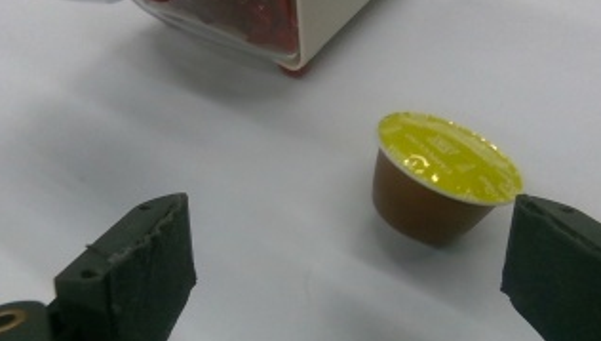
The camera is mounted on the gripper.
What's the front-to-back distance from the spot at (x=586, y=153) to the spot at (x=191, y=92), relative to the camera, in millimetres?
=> 39 millimetres
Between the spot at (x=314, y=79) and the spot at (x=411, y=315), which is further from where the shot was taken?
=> the spot at (x=314, y=79)
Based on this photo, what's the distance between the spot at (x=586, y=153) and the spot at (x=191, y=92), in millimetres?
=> 193 millimetres
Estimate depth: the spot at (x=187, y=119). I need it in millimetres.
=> 210 millimetres
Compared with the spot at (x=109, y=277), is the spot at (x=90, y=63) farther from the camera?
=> yes
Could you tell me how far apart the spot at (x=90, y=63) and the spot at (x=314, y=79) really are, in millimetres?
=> 131 millimetres
